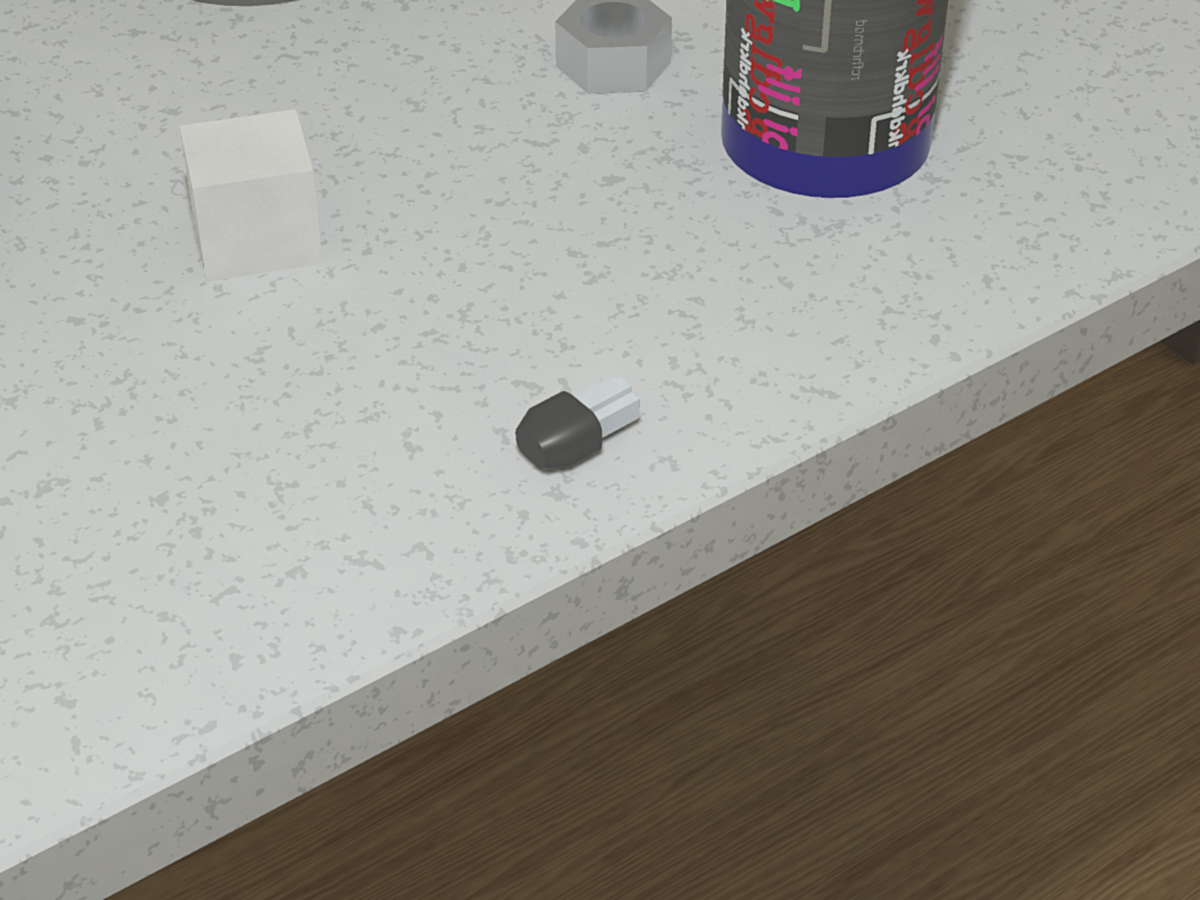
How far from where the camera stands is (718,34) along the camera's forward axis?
744 mm

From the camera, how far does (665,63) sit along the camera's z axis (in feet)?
2.384

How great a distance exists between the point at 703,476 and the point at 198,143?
0.578 feet

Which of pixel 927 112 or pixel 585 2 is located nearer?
pixel 927 112

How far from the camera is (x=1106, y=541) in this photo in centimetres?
180.6

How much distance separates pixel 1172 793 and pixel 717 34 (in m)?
1.023

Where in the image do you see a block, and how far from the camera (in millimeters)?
[252, 194], 632 millimeters

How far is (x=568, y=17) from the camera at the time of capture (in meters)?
0.720

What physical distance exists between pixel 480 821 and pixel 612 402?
3.433 ft

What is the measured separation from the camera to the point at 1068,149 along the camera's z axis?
696 mm

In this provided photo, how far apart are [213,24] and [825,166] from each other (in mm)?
216

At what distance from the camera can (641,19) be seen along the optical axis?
72.5 centimetres

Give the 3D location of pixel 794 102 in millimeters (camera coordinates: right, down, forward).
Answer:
(56, -100, 658)

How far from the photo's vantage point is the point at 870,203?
67.6 centimetres

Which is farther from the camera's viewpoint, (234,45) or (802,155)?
(234,45)

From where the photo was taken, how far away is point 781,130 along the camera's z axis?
2.186 ft

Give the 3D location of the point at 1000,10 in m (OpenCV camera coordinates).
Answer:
(0.133, -0.146, 0.755)

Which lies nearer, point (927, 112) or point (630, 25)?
point (927, 112)
